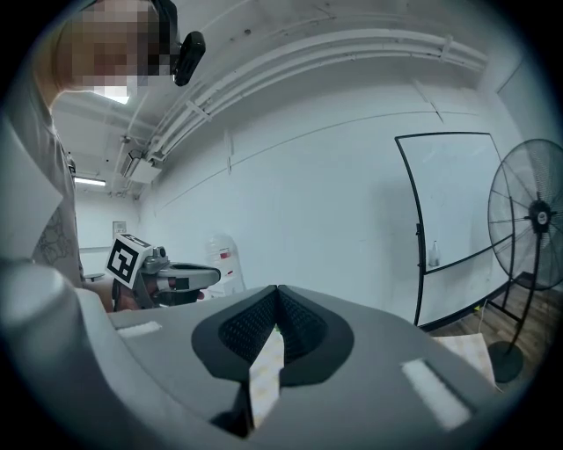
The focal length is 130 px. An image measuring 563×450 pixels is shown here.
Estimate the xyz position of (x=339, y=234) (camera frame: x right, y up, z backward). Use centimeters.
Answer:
(46.6, -9.3, -98.9)

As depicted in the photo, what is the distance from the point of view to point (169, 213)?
2.061 metres

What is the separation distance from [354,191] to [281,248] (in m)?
0.787

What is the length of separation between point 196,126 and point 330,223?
1874 mm

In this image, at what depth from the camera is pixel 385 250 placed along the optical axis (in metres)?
0.839

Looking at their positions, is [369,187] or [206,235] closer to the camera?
[369,187]

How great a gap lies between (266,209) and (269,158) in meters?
0.512

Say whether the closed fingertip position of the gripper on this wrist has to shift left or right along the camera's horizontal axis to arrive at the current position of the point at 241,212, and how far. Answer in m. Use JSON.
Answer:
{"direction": "left", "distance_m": 0.406}

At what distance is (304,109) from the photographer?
1.096 meters

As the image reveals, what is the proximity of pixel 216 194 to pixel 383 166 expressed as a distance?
1.733 meters

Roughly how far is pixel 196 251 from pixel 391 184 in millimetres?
2332

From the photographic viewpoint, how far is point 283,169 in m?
1.177

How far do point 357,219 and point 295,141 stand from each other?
89.5 centimetres

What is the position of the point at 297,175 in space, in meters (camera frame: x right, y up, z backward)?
(0.150, 0.415, -1.124)

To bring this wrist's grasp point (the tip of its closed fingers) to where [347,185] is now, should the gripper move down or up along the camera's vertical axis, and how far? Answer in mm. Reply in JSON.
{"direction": "up", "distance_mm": 342}

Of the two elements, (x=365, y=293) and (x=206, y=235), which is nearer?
(x=365, y=293)

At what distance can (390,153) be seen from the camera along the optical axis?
813 mm

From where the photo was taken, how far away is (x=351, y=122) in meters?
0.928

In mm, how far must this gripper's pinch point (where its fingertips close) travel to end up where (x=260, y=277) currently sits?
1277

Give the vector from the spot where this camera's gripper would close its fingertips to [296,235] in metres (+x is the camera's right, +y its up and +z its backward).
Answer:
(0.146, -0.064, -1.020)

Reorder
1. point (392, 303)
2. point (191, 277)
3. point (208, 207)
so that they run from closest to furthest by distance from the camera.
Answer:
point (191, 277) < point (392, 303) < point (208, 207)

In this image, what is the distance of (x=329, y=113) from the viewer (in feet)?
3.293

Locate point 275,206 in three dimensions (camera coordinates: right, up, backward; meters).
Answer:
(-0.045, 0.141, -1.204)

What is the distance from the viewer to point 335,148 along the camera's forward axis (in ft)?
3.259

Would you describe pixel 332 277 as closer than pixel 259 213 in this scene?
Yes

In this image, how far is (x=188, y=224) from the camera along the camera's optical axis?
1.766 m

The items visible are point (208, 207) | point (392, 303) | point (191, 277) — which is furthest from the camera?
point (208, 207)
